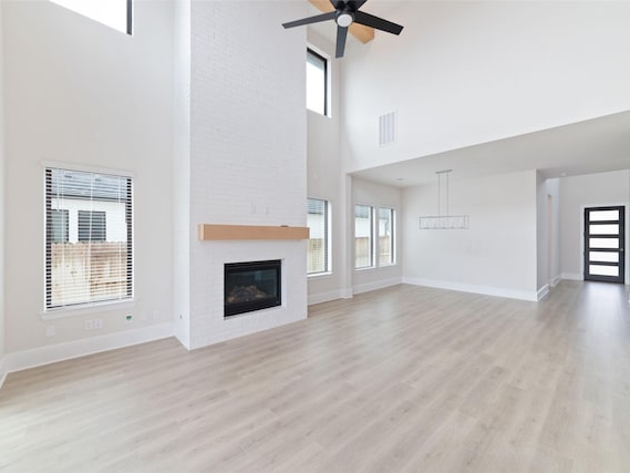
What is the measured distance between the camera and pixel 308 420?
7.28 ft

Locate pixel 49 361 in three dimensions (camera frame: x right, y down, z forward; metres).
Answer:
(-2.97, 1.40, 3.27)

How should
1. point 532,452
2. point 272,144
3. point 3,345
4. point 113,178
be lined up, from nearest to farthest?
point 532,452 < point 3,345 < point 113,178 < point 272,144

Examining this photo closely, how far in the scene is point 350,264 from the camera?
664 cm

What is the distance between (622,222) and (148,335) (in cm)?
1241

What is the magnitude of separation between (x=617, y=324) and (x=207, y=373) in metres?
6.11

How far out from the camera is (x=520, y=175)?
20.6 ft

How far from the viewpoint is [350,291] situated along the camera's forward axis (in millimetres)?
6537

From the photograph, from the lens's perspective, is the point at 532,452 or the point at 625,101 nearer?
the point at 532,452

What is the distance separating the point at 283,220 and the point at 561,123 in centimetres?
400

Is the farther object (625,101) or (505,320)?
(505,320)

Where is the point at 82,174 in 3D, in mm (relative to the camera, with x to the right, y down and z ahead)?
(-2806, -749, 3516)

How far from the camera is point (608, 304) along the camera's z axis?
228 inches

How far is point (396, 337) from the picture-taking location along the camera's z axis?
3976mm

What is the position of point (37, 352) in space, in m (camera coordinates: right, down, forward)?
(-3.07, 1.28, 3.22)

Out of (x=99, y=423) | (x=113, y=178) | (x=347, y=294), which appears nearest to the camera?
(x=99, y=423)

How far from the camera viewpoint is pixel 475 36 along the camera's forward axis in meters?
4.37

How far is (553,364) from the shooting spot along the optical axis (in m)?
3.10

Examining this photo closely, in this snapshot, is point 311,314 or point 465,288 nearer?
point 311,314

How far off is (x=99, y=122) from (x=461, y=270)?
7666mm

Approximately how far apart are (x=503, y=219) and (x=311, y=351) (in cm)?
561

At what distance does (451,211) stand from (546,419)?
5.93m

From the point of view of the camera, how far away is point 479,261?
687 cm
